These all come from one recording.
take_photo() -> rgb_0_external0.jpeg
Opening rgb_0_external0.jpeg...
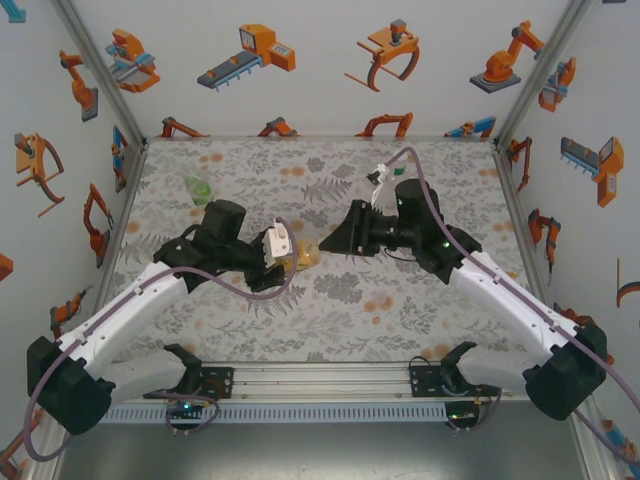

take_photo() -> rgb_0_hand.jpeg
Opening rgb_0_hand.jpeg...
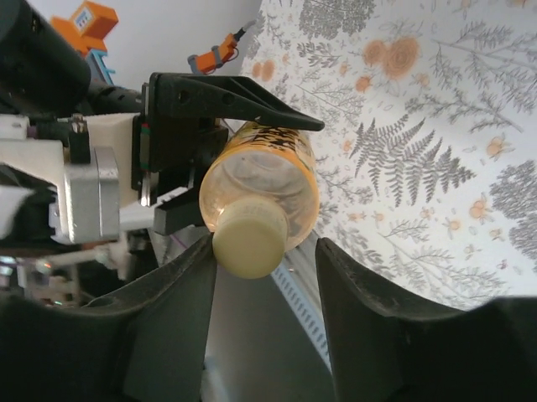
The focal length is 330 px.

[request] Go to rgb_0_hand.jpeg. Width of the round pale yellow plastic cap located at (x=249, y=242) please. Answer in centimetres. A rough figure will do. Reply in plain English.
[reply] It measures about 3 cm.
